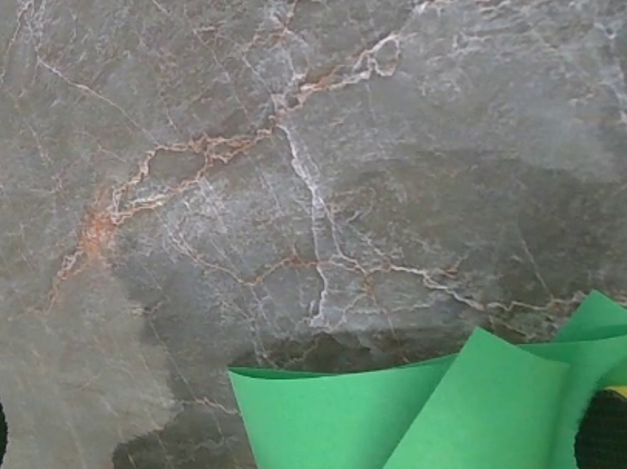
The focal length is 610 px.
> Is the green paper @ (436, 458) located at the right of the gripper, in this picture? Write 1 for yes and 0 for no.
1
